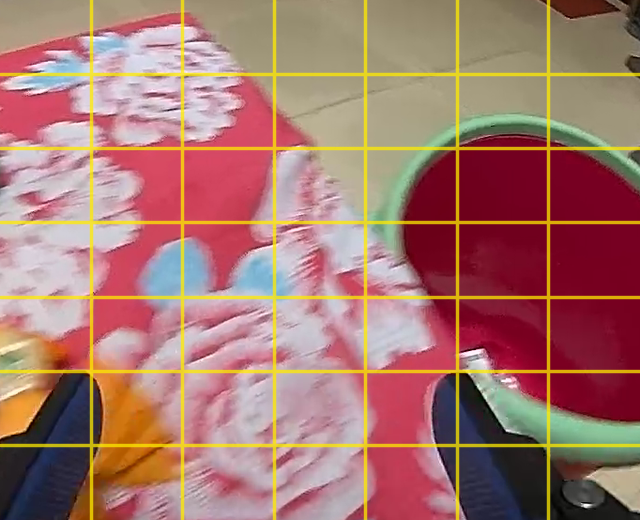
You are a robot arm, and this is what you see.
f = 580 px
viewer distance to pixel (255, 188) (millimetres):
294
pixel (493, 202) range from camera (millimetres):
420
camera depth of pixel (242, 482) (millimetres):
201
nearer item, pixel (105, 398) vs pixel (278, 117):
pixel (105, 398)
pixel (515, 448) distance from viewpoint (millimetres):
92
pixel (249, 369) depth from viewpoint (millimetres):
231
